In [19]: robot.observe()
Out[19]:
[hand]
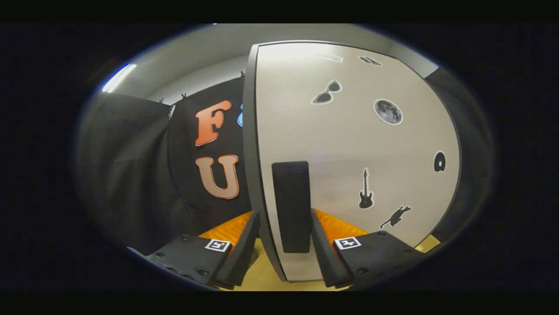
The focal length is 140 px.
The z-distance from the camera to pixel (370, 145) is 0.137 m.
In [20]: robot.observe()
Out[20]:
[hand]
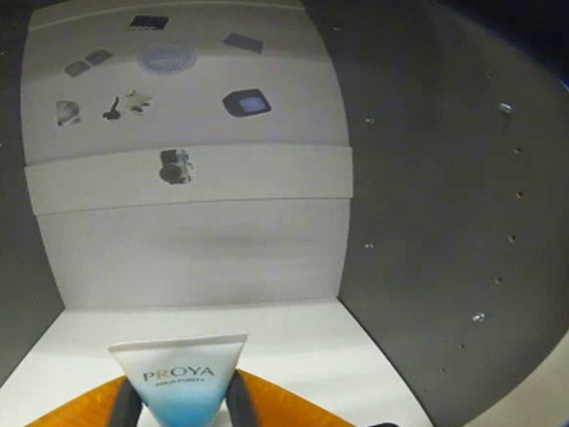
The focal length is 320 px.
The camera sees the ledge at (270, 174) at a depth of 0.357 m.
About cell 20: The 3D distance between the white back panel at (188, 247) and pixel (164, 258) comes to 0.032 m.
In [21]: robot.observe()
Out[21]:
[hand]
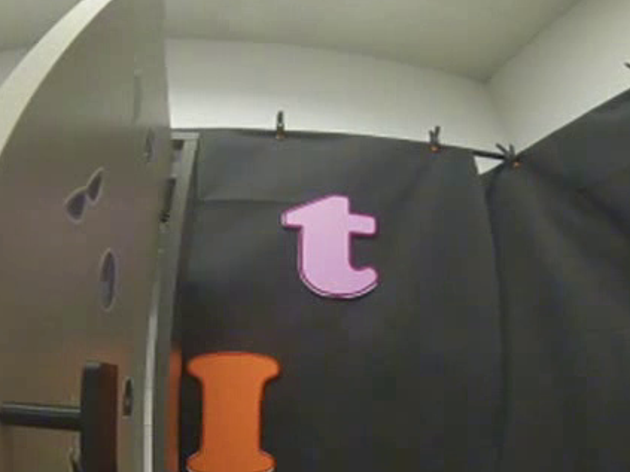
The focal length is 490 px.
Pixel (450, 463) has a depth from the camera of 0.996 m.
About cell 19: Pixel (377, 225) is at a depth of 0.145 m.
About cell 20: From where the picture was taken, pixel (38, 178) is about 0.291 m away.
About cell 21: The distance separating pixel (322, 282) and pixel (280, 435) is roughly 0.412 m.
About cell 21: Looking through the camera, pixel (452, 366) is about 1.098 m away.
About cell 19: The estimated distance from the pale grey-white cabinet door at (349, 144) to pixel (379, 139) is 0.040 m.
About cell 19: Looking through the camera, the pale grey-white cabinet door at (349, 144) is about 0.140 m away.
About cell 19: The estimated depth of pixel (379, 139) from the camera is 0.134 m.
